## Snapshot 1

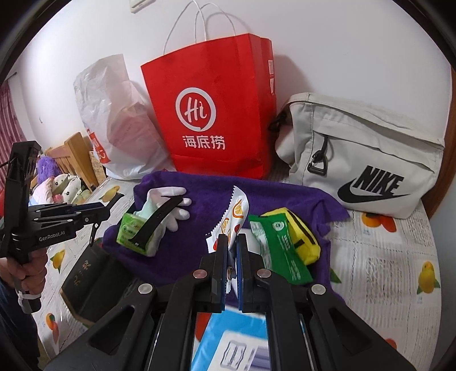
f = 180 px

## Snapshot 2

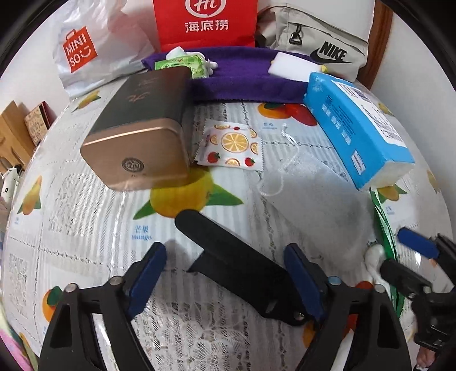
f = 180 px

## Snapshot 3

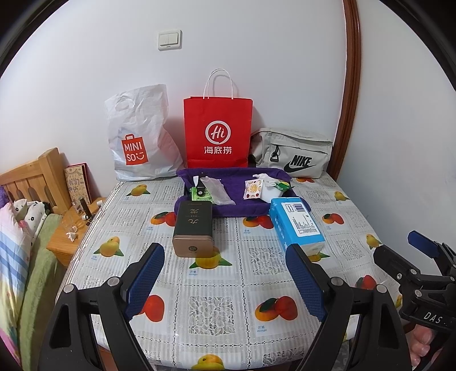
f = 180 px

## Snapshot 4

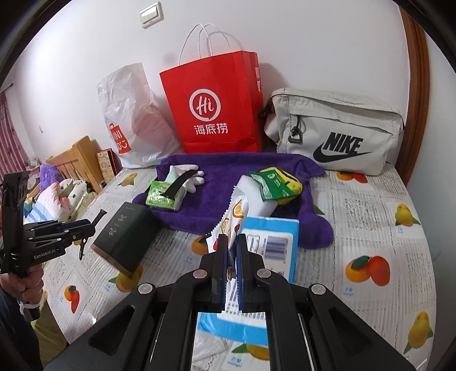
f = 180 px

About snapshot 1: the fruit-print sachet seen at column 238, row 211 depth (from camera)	0.123 metres
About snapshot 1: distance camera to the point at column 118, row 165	0.365 metres
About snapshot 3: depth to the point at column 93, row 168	0.695 metres
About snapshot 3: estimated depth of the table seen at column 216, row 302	0.280 metres
